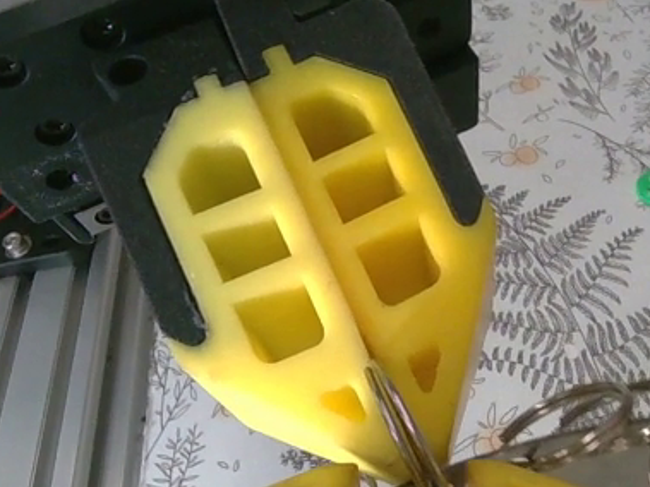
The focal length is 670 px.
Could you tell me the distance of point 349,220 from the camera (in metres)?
0.105

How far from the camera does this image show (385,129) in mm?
101

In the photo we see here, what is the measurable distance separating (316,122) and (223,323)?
3.4cm

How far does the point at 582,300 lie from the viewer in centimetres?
28.3

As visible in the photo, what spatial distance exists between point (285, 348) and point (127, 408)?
225 mm

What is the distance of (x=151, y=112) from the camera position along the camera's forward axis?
0.347 feet

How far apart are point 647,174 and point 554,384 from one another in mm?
124

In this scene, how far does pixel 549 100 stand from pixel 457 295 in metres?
0.300

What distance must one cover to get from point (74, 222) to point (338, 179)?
76 mm

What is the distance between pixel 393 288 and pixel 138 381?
23.6cm

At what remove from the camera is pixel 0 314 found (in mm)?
350

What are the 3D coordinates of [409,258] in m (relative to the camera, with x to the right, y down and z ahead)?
(0.013, 0.002, 0.102)

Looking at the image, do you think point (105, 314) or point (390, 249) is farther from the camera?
point (105, 314)

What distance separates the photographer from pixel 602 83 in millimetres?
363

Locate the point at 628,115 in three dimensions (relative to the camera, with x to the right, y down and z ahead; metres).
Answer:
(0.164, -0.069, 0.344)

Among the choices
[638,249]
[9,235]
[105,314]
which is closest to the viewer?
[638,249]

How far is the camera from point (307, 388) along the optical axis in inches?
3.69

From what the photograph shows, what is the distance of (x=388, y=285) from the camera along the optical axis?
0.338 ft

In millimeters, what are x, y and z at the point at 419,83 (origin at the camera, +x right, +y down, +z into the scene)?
(15, -25, 103)

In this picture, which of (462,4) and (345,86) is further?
(462,4)

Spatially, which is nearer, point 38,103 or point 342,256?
point 342,256

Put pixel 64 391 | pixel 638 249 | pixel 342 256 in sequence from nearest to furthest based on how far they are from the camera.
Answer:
1. pixel 342 256
2. pixel 638 249
3. pixel 64 391

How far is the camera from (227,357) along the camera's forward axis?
0.312 feet
